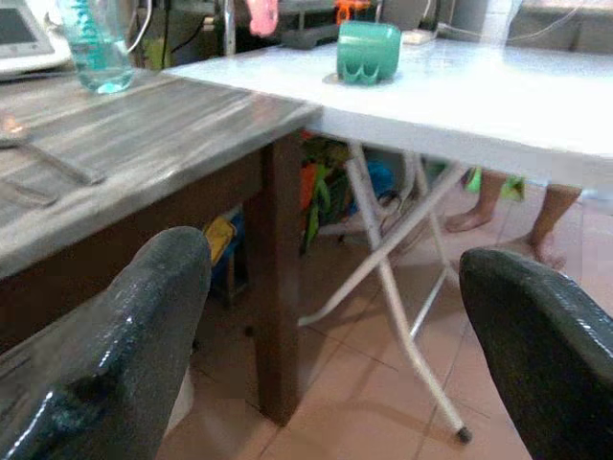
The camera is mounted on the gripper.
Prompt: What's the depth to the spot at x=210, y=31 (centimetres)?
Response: 77.0 centimetres.

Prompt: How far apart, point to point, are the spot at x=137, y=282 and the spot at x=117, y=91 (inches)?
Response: 21.4 inches.

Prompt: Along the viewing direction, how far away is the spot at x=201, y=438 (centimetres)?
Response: 84.1 centimetres.

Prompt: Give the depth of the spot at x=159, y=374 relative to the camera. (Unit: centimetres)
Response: 6.9 centimetres.

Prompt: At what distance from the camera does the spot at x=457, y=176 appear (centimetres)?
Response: 72.9 centimetres.

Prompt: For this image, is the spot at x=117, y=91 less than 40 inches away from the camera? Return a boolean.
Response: True

